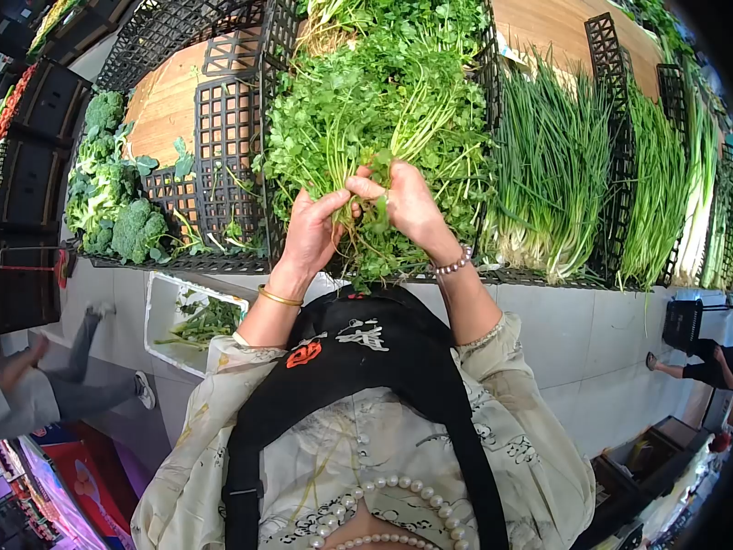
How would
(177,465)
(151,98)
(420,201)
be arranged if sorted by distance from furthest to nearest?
(151,98) > (420,201) > (177,465)

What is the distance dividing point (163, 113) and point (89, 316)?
1429 mm

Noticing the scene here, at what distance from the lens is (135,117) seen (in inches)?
17.21

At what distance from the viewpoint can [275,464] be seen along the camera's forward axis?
0.164 m

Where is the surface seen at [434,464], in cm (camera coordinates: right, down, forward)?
(5.5, 13.9, 17.1)

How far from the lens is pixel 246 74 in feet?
1.315

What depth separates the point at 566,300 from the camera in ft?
4.401

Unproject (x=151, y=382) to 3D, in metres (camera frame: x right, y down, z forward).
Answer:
(-1.324, 0.678, 1.288)

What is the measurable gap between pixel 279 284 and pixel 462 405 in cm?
24.5

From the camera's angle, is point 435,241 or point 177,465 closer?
point 177,465

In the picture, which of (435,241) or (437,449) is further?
(435,241)

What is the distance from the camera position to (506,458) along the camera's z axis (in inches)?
6.51

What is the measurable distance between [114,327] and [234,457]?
1.962 metres

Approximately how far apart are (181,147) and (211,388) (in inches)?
19.38

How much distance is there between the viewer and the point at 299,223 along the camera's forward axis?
0.313 metres

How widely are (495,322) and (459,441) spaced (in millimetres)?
179

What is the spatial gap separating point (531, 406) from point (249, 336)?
344mm

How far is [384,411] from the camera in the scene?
0.219 m

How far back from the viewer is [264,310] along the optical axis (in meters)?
0.336

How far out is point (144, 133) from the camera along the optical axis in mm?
443

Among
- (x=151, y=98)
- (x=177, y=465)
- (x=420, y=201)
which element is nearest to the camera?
(x=177, y=465)

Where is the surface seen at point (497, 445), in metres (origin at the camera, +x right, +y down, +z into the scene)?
(0.106, 0.130, 0.173)
